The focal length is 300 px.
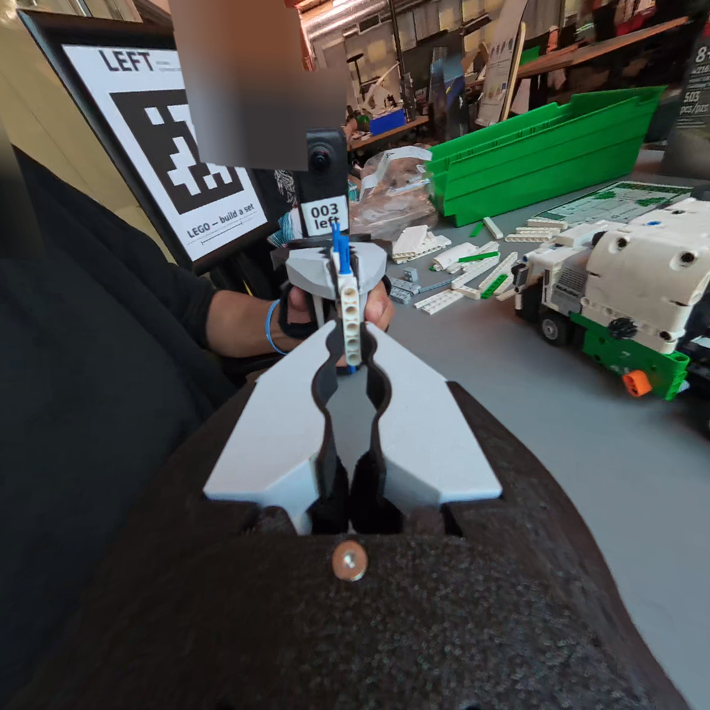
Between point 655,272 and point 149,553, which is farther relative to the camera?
point 655,272

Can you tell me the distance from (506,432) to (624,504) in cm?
14.3

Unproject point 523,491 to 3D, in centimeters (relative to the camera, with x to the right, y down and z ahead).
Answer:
(3.6, 2.9, 6.4)

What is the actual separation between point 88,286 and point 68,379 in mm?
97

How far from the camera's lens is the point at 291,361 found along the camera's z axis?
10.4cm

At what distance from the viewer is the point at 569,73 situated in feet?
14.902

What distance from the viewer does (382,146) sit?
8.213 ft

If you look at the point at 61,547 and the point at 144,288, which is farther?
the point at 144,288

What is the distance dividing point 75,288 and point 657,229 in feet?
1.401

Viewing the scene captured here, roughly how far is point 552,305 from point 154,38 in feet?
2.061

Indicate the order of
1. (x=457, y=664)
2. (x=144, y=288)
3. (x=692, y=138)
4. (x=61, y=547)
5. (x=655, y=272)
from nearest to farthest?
(x=457, y=664) < (x=655, y=272) < (x=61, y=547) < (x=144, y=288) < (x=692, y=138)

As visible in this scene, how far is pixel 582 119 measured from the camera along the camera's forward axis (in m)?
0.408

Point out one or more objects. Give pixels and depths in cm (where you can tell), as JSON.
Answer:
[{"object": "long green bin", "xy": [537, 169], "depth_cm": 44.9}, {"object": "blue pin", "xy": [350, 369]}, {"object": "white beam", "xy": [351, 307], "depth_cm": 13.5}, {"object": "half-built truck", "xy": [622, 292], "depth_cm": 17.5}, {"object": "crumpled clear bag", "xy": [388, 192]}, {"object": "grey table", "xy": [559, 432], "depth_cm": 19.6}]

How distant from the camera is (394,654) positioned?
0.132 ft

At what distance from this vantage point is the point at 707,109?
0.354m

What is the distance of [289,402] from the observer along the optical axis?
0.087 metres

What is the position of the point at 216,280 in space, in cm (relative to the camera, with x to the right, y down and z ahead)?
(-35.1, -19.0, 75.6)

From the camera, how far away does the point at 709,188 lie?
32.5 centimetres
